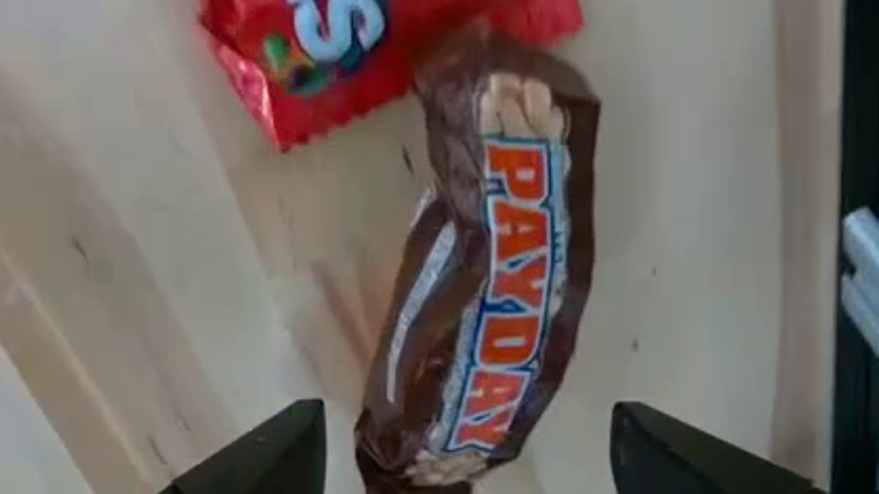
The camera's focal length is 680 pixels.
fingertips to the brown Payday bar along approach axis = 0.8 cm.
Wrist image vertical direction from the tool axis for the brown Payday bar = Up.
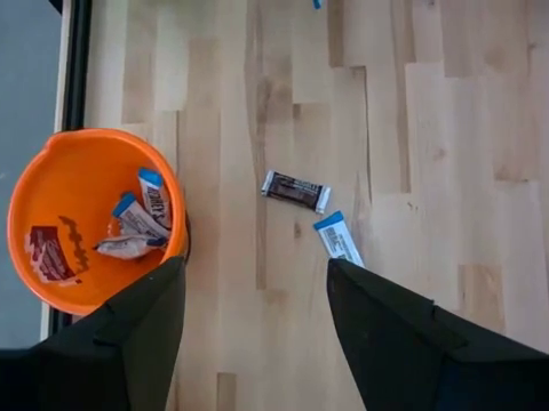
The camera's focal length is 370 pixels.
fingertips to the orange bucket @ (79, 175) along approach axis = 28.5 cm.
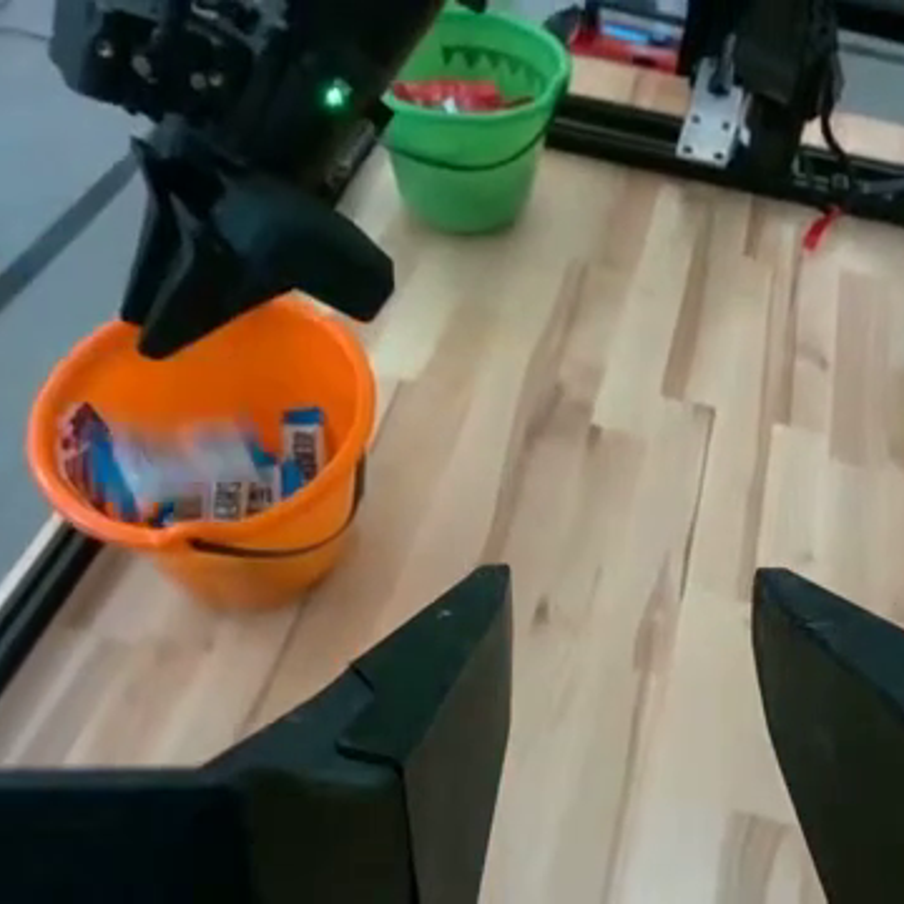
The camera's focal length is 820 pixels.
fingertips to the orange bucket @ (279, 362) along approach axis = 38.6 cm.
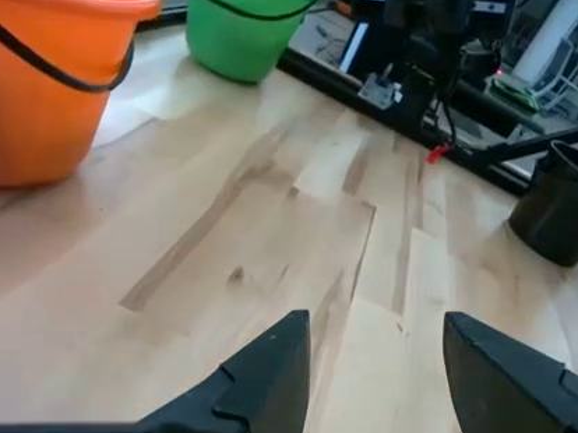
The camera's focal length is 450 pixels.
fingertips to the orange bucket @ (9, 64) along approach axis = 13.3 cm.
